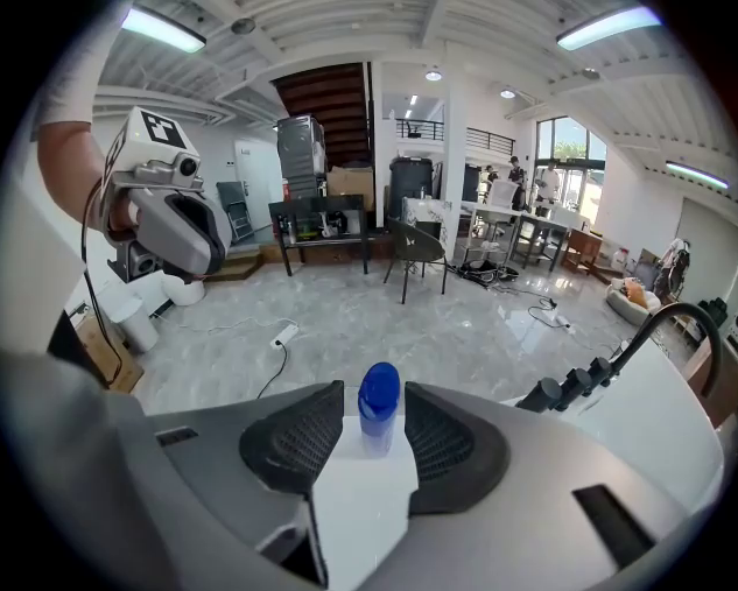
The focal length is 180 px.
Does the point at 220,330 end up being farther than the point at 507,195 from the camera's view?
No

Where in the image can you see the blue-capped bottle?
(380,402)

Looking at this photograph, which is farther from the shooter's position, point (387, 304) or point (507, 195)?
point (507, 195)

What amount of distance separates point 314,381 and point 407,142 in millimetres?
8491

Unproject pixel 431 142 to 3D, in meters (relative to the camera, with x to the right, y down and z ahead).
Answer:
(2.542, -6.307, 5.677)

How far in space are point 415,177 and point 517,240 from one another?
188.9cm

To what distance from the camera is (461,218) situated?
2.208 meters

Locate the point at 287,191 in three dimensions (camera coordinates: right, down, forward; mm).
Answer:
(-867, -1099, 1624)

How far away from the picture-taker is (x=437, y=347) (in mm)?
1088

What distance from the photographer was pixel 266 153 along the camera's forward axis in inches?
130.45

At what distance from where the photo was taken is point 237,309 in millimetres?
1527

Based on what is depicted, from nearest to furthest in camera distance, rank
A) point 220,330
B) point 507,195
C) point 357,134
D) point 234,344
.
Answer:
point 234,344
point 220,330
point 507,195
point 357,134

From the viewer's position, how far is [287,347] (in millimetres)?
1128

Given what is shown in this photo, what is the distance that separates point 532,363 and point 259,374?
1777mm

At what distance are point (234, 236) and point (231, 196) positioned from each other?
0.739 m

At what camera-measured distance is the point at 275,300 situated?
1644mm

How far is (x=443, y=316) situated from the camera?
135.6cm

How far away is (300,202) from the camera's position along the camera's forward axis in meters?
1.631
